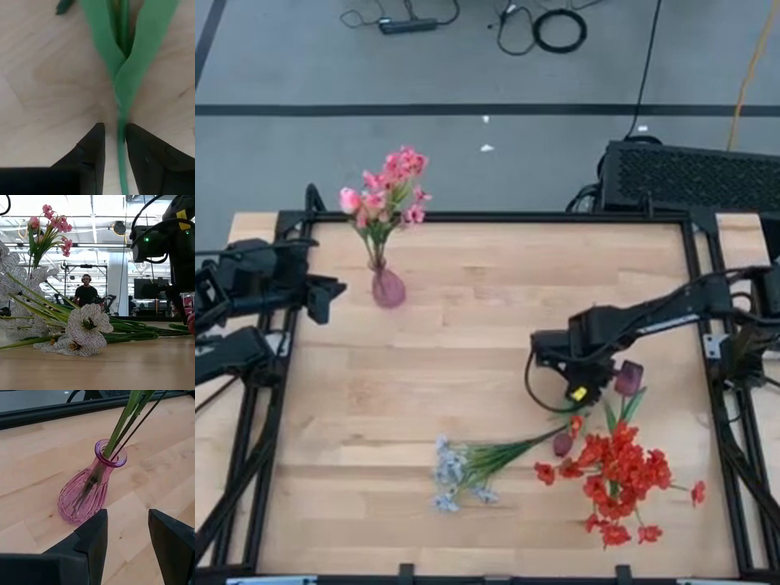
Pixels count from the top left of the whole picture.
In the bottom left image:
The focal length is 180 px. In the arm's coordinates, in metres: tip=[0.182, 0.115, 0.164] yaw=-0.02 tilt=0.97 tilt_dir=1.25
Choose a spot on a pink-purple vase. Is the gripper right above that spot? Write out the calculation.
Pink-purple vase: pixel (82, 495)
Spot straight below the gripper: (69, 563)
Error right in the picture ≈ -0.005 m (as if seen from straight overhead; perspective puts the point's pixel right of the landing spot)
Error up in the picture ≈ 0.074 m
Picture right, in the arm's axes = (cos(yaw), sin(yaw)) = (cos(-0.02), sin(-0.02)) = (1.000, -0.020)
Picture up, in the arm's axes = (-sin(yaw), cos(yaw)) = (0.020, 1.000)
Move = error right · picture right + error up · picture up = -0.005 · (1.000, -0.020) + 0.074 · (0.020, 1.000) = (-0.004, 0.074) m
Goal = tip + move = (0.182, 0.115) + (-0.004, 0.074) = (0.178, 0.189) m
Length of the move = √((-0.004)² + 0.074²) = 0.074 m
Lined up (within 0.02 m)? 0.074 ≥ 0.02, so no
